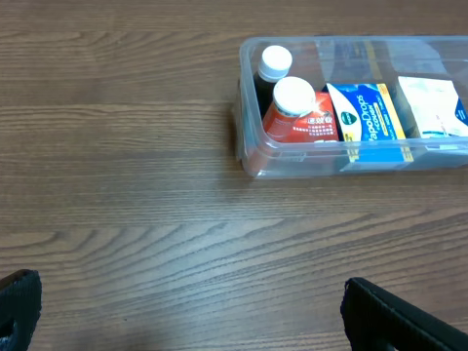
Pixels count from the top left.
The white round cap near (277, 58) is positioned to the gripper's right.
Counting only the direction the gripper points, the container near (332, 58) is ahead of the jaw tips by 316 mm.
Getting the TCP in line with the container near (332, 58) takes 165 mm right and 34 mm up.
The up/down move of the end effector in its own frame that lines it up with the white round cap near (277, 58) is 40 mm up.
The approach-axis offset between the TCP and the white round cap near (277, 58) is 248 mm.
